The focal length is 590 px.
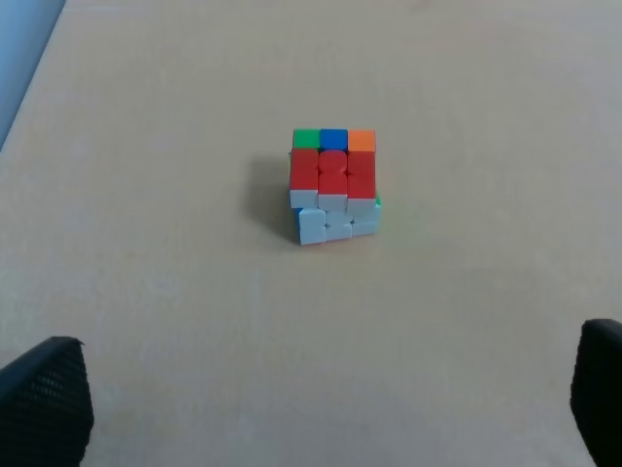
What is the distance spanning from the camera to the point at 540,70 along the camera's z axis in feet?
1.655

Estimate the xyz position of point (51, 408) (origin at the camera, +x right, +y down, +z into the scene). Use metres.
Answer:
(-0.045, 0.030, 0.103)

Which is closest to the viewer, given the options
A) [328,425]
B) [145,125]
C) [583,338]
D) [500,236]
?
[583,338]

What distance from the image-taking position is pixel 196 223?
426mm

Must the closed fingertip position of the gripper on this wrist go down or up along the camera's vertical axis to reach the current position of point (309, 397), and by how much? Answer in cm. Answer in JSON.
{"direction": "down", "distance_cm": 7.0}

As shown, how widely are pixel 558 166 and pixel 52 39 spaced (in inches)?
17.41

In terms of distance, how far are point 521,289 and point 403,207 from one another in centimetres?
9.8

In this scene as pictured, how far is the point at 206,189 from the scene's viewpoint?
1.453 feet

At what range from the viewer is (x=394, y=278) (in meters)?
0.401

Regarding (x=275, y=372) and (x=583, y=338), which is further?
(x=275, y=372)

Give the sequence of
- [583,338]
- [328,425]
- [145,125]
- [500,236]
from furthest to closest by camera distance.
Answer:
1. [145,125]
2. [500,236]
3. [328,425]
4. [583,338]

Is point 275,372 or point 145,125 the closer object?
point 275,372

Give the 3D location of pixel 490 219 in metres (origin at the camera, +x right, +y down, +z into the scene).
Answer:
(0.126, -0.011, 0.425)

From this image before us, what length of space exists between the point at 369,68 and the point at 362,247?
0.179 meters

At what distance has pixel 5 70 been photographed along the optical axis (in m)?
0.502

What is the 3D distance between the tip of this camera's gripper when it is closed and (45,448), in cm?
5.3

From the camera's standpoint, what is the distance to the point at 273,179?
44.7cm

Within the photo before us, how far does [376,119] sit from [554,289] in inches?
7.41

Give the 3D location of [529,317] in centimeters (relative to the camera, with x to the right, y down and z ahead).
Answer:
(13.8, 5.3, 38.4)

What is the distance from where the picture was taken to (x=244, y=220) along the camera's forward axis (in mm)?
428

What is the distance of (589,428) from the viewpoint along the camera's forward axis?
116 mm

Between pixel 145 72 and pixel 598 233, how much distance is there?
14.96 inches

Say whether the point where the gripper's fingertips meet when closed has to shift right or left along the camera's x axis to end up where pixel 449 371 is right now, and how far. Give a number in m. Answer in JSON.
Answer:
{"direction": "right", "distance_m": 0.080}

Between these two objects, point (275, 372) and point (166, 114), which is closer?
point (275, 372)

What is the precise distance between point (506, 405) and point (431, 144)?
0.671 ft

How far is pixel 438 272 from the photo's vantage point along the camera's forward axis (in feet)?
1.320

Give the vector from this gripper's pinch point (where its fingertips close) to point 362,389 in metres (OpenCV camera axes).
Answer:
(0.026, 0.066, 0.240)
